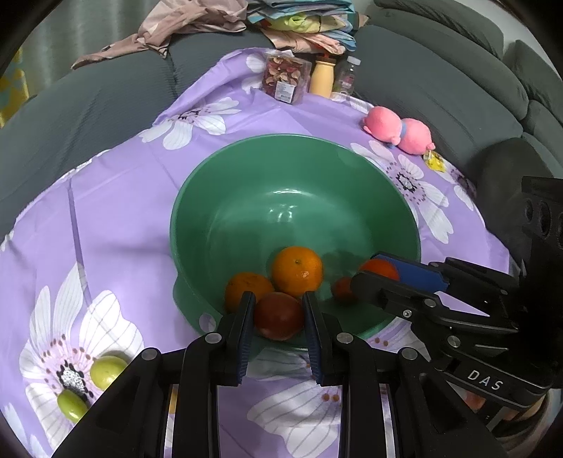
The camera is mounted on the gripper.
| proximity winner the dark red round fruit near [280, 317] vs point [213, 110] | The dark red round fruit near [280, 317] |
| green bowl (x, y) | [295, 141] |
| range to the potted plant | No potted plant in view |
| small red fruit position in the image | [342, 289] |
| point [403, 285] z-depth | 10 centimeters |
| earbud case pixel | Earbud case not found |
